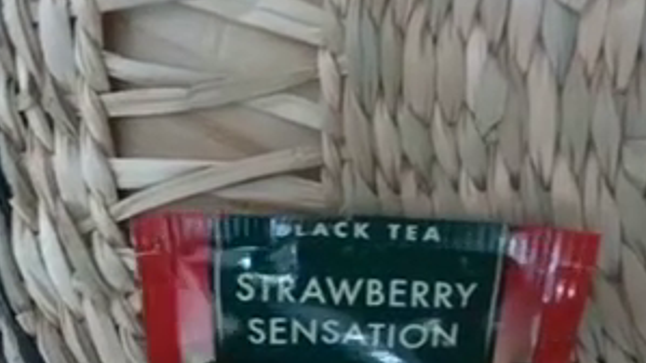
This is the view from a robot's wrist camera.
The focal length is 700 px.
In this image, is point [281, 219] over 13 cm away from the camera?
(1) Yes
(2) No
2

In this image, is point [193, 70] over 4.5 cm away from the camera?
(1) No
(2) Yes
2

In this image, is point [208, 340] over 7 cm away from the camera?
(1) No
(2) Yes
2

